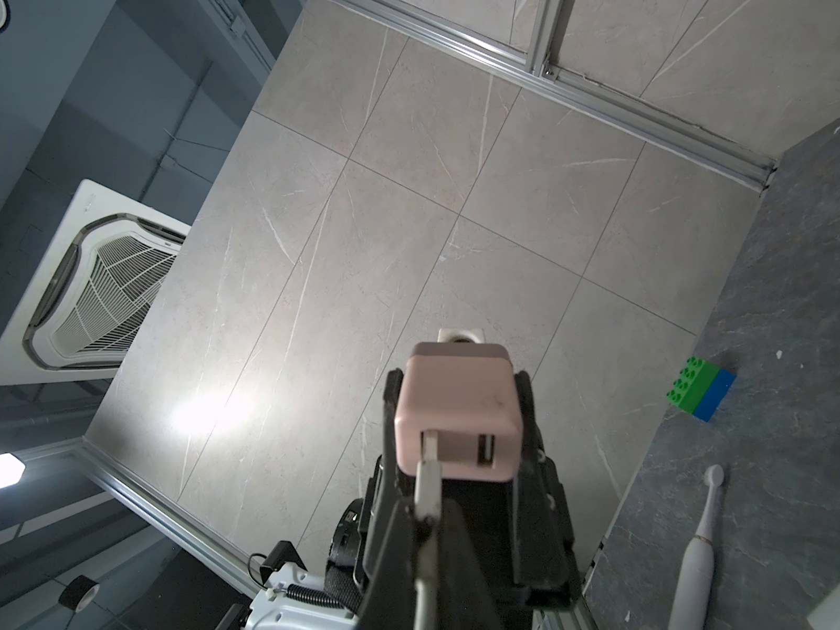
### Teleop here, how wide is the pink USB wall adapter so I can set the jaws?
roughly 1.5 in

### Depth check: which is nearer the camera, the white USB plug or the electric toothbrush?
It's the white USB plug.

